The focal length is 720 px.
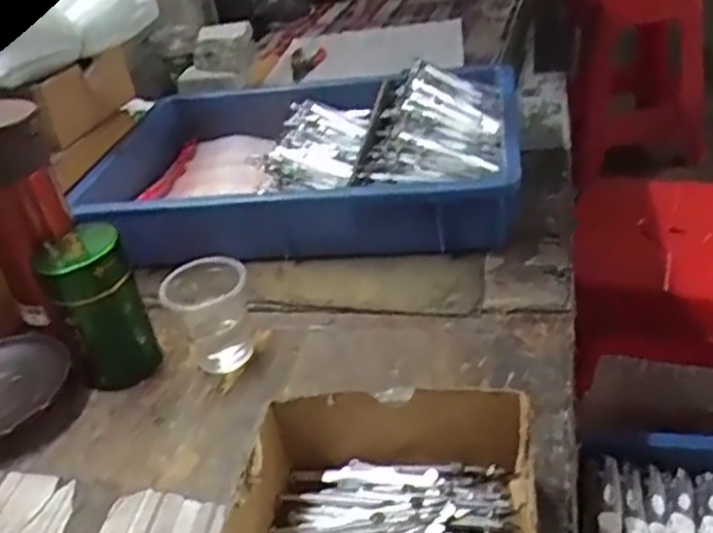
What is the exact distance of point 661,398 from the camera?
51.70 inches

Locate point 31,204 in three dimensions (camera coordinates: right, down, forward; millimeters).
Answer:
(-254, -48, 563)

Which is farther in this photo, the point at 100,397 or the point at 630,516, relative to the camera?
the point at 100,397

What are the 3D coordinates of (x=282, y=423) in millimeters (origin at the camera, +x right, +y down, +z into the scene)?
(-46, 99, 454)

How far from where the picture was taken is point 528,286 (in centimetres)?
60.9

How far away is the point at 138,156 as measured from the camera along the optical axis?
832 mm

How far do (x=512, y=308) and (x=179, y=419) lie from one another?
27.5 centimetres

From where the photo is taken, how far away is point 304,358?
0.582 meters

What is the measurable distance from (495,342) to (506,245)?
0.120 metres

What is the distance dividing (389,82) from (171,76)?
418mm

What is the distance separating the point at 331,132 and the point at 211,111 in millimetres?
169

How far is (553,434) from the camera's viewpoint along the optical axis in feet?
1.571

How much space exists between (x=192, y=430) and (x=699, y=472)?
0.386 m

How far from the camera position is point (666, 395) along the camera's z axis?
4.286 ft

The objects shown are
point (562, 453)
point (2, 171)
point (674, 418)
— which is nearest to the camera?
point (562, 453)

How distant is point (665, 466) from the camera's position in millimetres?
562

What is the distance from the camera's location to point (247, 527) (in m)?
0.384

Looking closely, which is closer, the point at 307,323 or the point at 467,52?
the point at 307,323

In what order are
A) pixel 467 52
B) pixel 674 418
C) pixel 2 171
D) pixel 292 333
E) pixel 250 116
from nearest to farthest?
pixel 2 171, pixel 292 333, pixel 250 116, pixel 467 52, pixel 674 418

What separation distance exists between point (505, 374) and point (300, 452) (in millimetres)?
167

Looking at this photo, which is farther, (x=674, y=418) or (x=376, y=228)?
(x=674, y=418)

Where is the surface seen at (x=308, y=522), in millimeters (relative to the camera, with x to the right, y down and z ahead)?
(-28, 149, 418)

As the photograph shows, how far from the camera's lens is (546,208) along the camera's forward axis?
2.356 ft
